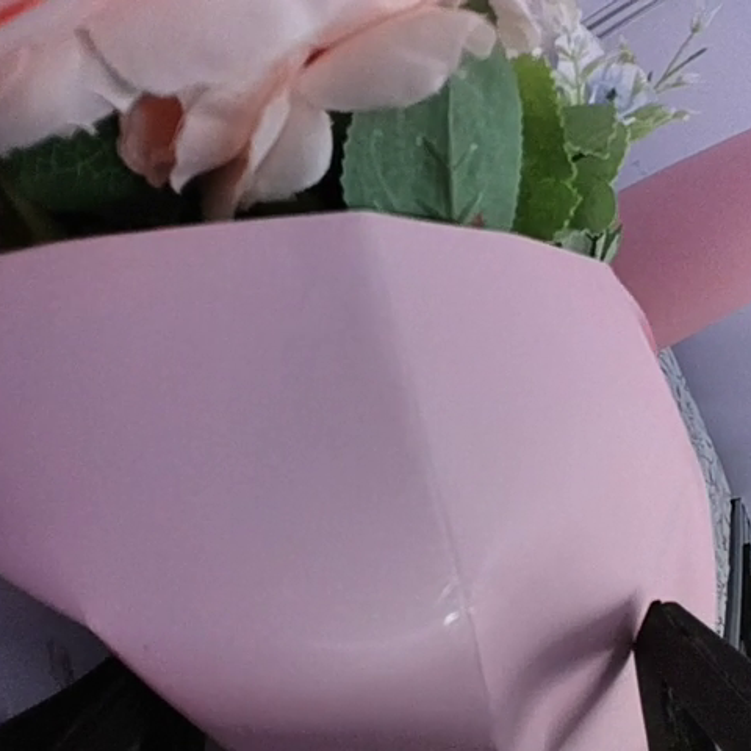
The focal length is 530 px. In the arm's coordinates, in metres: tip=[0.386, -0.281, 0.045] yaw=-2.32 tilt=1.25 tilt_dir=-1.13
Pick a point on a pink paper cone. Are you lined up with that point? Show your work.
Pink paper cone: at (740, 215)
Going straight down, the gripper lands at: (427, 638)
Error right in the picture: about 0.183 m
Error up in the picture: about 0.235 m
Picture right, in the arm's axes = (cos(yaw), sin(yaw)) = (cos(-2.32), sin(-2.32)) = (-0.681, -0.732)
Picture up, in the arm's axes = (-sin(yaw), cos(yaw)) = (0.732, -0.681)
Move = error right * picture right + error up * picture up = 0.183 * (-0.681, -0.732) + 0.235 * (0.732, -0.681) = (0.047, -0.294) m
Goal = tip + move = (0.386, -0.281) + (0.047, -0.294) = (0.433, -0.575) m
Length of the move = sqrt(0.047^2 + (-0.294)^2) = 0.298 m
Lined up (within 0.02 m)? 0.298 >= 0.02, so no
